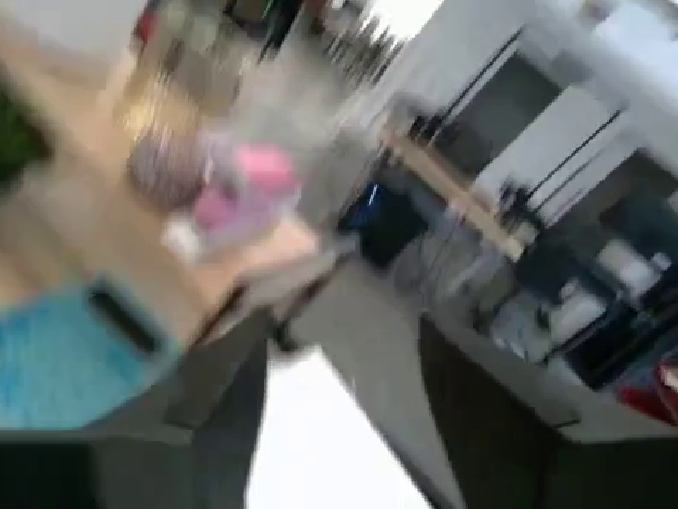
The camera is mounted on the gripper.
<question>Point [295, 184] nearer to the lens than point [670, 410]?</question>
<answer>yep</answer>
<question>Which of point [349, 342] or point [674, 287] is the shorter distance from the camera?</question>
<answer>It looks like point [349, 342] is nearer.</answer>
<question>What's the camera depth reading for point [520, 440]?</question>
<answer>The depth is 7 centimetres.</answer>
<question>From the camera, how far is point [626, 296]?</question>
<answer>Roughly 304 centimetres from the viewpoint.</answer>
<question>Given 210 centimetres, is point [442, 249] nearer the camera than that?</question>
<answer>nope</answer>
<question>what is distance between point [626, 296] and point [442, 249]</question>
<answer>Roughly 119 centimetres.</answer>
